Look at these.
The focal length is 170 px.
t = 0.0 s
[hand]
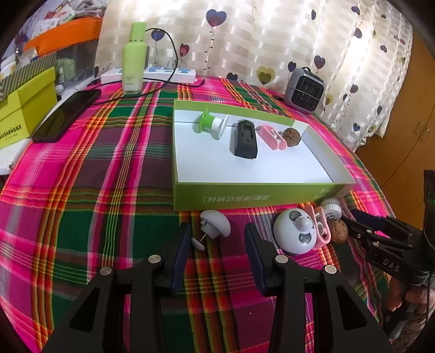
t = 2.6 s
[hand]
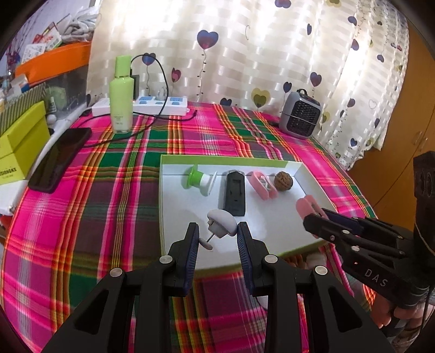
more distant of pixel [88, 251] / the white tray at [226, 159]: white tray at [226, 159]
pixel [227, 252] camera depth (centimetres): 16.8
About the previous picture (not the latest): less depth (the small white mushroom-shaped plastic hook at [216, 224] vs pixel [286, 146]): small white mushroom-shaped plastic hook at [216, 224]
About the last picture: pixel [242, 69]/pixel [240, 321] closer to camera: pixel [240, 321]
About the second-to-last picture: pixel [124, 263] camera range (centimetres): 9.6
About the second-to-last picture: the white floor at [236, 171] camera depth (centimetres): 18.1
